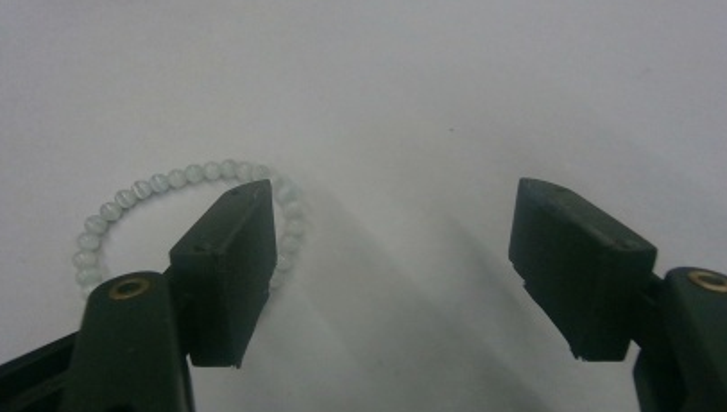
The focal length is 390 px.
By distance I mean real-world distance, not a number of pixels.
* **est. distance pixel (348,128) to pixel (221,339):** 9.1 cm
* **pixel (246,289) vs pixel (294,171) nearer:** pixel (246,289)
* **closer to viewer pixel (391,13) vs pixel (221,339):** pixel (221,339)
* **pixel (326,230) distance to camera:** 12.5 cm
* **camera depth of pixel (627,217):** 12.6 cm
